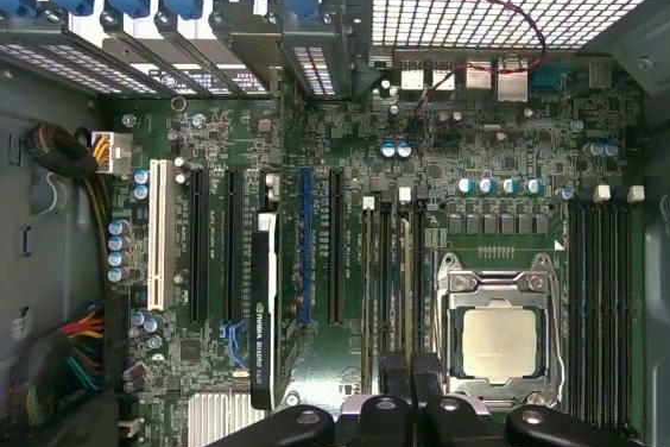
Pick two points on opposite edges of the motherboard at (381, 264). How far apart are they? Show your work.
Real size ≈ 31.7 cm
Opposite edges: (111, 285), (640, 244)
Size in pixels = √((640 − 111)² + (285 − 244)²) = 531 px
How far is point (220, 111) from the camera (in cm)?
28.3
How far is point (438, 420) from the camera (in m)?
0.106
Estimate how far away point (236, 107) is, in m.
0.283
